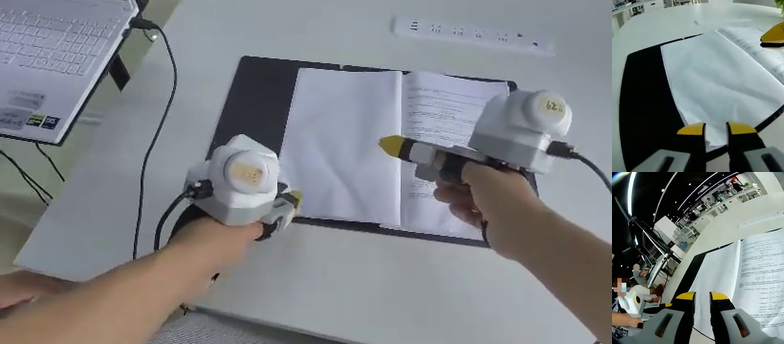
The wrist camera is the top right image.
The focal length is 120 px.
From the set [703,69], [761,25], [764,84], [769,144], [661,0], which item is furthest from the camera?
[661,0]

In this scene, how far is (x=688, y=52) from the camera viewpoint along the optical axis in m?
0.274

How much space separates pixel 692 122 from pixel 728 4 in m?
1.023

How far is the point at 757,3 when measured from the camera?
2.118 m

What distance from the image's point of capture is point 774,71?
19.8 cm

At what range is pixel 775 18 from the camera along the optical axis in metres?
0.542

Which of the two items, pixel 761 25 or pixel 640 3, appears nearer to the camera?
pixel 761 25

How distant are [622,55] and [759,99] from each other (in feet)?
1.292

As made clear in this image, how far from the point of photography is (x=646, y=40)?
1.162 feet

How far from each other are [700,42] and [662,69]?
13.5 cm

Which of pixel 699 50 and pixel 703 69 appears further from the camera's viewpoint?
pixel 699 50

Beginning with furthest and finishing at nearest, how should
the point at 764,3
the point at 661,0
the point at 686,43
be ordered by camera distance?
1. the point at 764,3
2. the point at 661,0
3. the point at 686,43

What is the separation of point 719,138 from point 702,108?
53mm

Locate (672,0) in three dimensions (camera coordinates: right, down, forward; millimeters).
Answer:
(-1116, -3101, 3359)

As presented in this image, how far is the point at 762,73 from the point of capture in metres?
0.197

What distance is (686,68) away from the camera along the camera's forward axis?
0.769ft

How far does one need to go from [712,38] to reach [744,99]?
20.8 cm

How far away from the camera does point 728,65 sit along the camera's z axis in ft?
0.741

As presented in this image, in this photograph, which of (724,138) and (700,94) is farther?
(700,94)

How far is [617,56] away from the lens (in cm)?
30.5

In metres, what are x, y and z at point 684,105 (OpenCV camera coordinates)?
(-0.021, 0.030, 0.178)

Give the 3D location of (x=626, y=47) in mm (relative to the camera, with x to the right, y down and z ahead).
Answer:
(-260, -123, 337)

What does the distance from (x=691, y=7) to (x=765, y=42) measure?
0.754 metres
